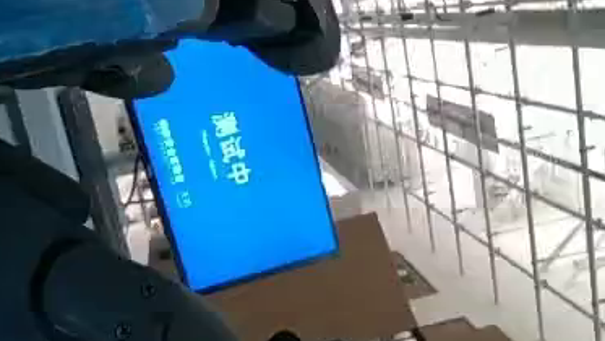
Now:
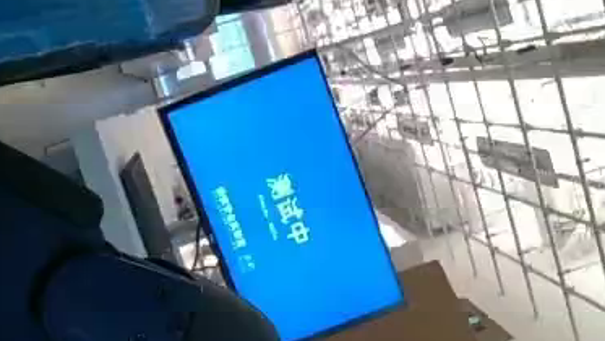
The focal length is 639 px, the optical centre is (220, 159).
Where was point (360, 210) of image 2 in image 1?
[304, 157]
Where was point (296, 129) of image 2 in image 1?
[246, 66]
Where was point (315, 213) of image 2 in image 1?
[258, 155]
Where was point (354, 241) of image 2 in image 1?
[295, 187]
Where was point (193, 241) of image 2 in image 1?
[132, 172]
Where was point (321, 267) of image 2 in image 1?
[259, 210]
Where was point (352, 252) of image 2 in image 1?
[292, 198]
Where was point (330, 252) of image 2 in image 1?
[269, 196]
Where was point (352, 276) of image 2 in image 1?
[289, 222]
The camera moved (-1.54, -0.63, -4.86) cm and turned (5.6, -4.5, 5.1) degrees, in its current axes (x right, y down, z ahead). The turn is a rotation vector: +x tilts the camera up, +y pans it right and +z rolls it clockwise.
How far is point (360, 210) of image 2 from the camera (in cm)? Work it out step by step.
In image 1: (304, 157)
Lens distortion: small
Corrected for the turn = (304, 157) rotated by (-5.6, 4.5, -5.1) degrees = (358, 210)
Disparity in x = 358 - 360 = -2 px, too small to triangulate
Depth: about 132.7 cm
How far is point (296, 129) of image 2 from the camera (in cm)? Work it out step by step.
In image 1: (246, 66)
Lens distortion: small
Corrected for the turn = (246, 66) rotated by (-5.6, 4.5, -5.1) degrees = (290, 125)
Disparity in x = 290 - 296 = -6 px, too small to triangulate
Depth: about 130.4 cm
